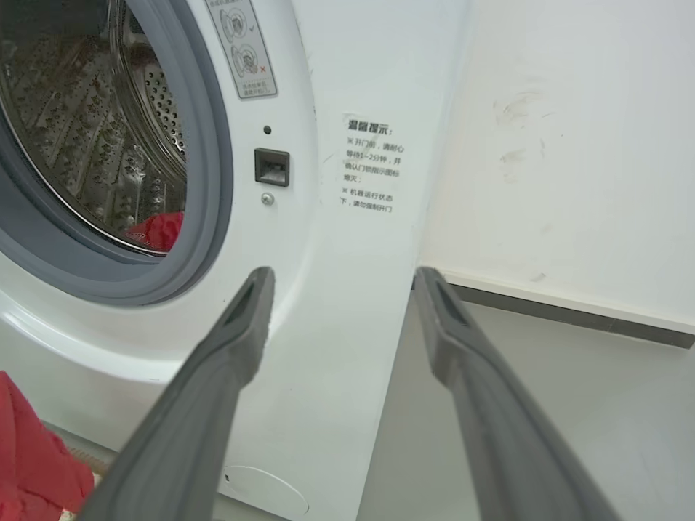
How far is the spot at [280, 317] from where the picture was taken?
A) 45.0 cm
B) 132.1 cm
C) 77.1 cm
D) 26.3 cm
D
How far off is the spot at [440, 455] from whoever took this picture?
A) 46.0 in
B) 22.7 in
B
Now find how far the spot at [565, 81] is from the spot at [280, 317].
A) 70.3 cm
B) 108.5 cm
A
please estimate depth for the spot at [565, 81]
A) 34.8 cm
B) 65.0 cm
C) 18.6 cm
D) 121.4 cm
B
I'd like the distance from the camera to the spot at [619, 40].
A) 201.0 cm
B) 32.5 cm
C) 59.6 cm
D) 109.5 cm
C
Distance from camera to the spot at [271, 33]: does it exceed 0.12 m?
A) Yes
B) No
A
